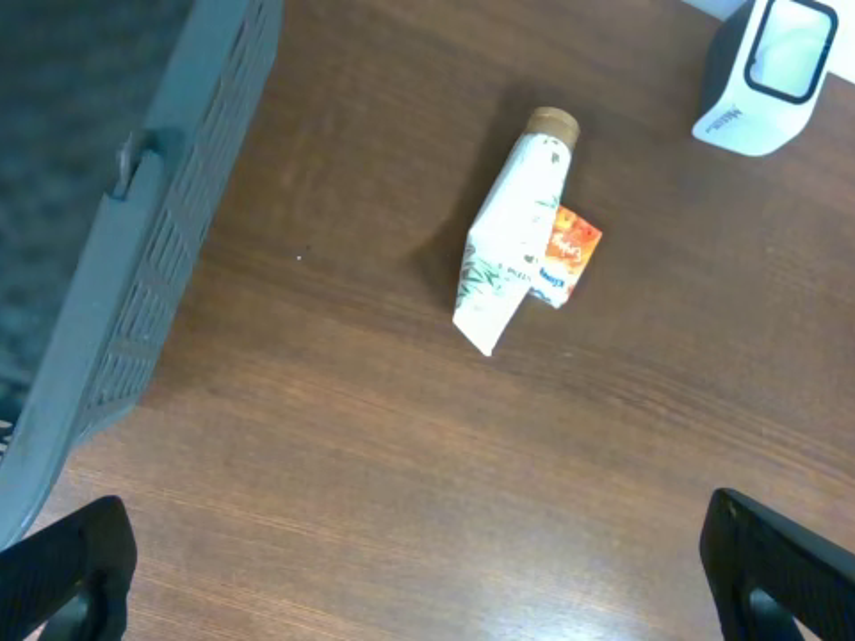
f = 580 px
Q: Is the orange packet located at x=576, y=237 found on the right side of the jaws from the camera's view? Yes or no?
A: yes
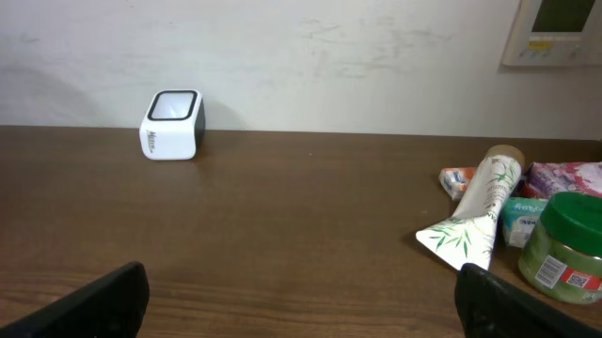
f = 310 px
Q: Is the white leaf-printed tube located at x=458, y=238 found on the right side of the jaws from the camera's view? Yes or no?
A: yes
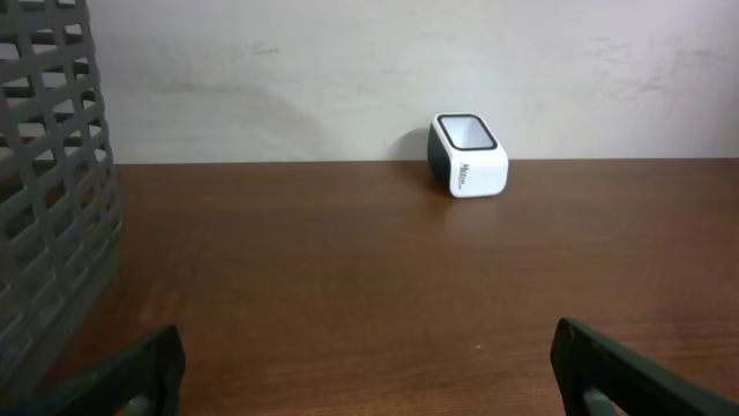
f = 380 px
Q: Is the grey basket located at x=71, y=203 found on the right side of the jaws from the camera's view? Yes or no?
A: no
